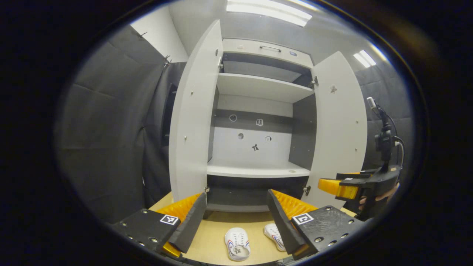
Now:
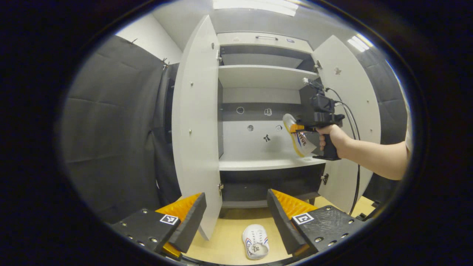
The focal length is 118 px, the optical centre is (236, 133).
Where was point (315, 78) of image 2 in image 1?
[310, 93]
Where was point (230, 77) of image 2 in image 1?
[228, 84]
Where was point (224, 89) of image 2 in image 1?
[220, 96]
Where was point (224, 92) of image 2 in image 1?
[220, 99]
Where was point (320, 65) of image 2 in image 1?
[317, 82]
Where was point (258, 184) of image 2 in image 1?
[242, 191]
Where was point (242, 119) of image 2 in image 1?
[234, 127]
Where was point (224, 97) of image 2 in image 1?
[219, 103]
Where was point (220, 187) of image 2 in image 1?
[206, 190]
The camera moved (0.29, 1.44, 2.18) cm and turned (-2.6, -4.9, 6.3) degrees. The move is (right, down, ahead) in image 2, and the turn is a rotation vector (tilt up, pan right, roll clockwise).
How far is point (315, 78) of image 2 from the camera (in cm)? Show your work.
In image 1: (310, 93)
Lens distortion: too large to triangulate
Depth by eye ≈ 41.7 cm
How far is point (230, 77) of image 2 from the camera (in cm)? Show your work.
In image 1: (228, 84)
Lens distortion: too large to triangulate
Depth by eye ≈ 50.3 cm
